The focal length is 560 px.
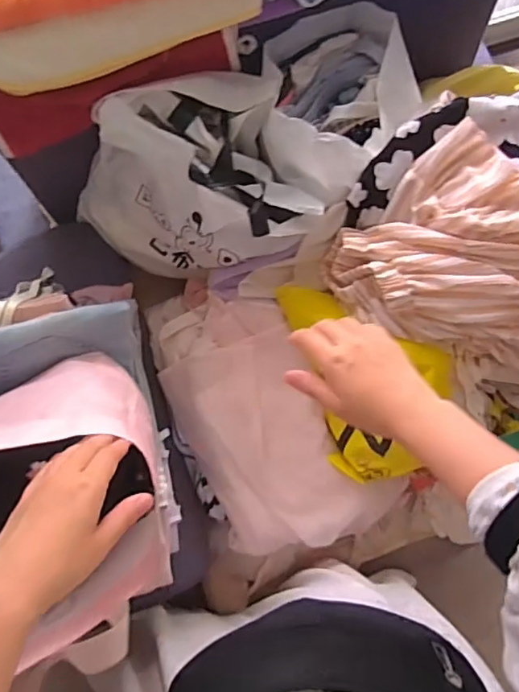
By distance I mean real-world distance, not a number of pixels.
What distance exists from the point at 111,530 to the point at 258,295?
43.5 cm

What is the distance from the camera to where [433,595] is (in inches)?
36.65

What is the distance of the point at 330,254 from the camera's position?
736 mm

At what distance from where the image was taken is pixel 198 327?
2.736ft

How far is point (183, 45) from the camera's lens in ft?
2.177

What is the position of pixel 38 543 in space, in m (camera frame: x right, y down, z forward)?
(-0.141, 0.124, 0.371)

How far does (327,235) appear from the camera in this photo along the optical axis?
2.428 ft

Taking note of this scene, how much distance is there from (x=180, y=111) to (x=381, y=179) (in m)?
0.273

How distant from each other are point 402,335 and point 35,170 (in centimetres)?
55.3

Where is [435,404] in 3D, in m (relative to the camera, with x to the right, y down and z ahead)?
(0.137, 0.043, 0.447)

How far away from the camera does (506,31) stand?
1.647 meters

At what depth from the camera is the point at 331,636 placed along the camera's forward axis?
447mm

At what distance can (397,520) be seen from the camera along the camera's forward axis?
88.7cm

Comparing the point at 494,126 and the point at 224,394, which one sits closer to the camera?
the point at 494,126

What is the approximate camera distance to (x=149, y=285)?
0.894m

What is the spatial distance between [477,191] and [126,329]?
0.448 m

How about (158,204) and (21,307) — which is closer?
(21,307)

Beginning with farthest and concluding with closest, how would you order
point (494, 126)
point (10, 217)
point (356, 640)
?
point (10, 217), point (494, 126), point (356, 640)

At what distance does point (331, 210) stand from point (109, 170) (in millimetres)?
320

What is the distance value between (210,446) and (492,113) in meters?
0.559

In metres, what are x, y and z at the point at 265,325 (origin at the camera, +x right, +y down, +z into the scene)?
(0.009, -0.032, 0.788)

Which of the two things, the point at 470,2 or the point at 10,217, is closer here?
the point at 470,2

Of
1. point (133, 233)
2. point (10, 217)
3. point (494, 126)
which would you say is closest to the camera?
point (494, 126)
